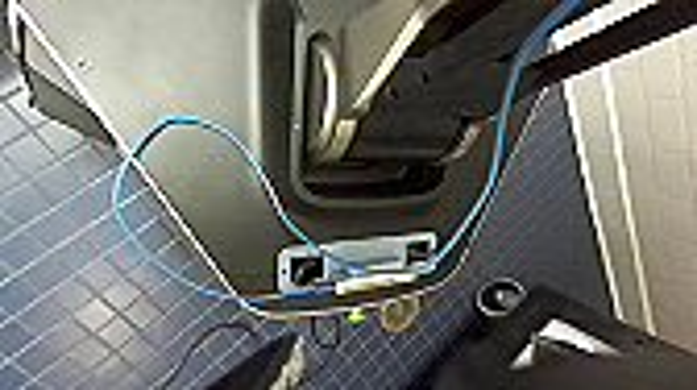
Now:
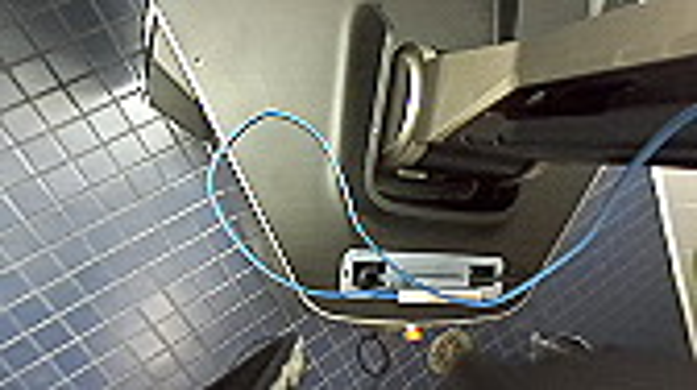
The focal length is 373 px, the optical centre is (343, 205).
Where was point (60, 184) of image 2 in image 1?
out of view
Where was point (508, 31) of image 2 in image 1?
out of view
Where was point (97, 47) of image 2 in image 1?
out of view
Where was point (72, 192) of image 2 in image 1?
out of view
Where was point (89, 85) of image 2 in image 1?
out of view
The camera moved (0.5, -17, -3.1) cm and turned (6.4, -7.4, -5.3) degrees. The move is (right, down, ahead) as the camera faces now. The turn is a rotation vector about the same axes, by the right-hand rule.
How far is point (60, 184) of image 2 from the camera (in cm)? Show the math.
In image 1: out of view, so can't triangulate
Depth by eye ≈ 59.6 cm
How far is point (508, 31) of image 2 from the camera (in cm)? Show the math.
In image 1: out of view, so can't triangulate
Depth by eye ≈ 49.9 cm
